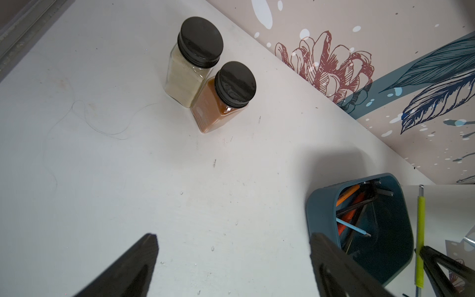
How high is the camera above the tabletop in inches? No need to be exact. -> roughly 9 inches
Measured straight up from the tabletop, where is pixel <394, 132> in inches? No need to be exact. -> roughly 1 inch
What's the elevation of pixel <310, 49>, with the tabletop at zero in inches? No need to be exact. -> roughly 2 inches
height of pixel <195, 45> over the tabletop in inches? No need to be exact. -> roughly 4 inches
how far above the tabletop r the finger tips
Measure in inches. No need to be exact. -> roughly 6 inches
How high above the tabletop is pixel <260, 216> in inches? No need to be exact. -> roughly 0 inches
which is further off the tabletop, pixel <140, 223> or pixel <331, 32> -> pixel <331, 32>
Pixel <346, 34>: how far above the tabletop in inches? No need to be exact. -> roughly 4 inches
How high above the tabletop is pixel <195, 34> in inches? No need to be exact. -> roughly 4 inches
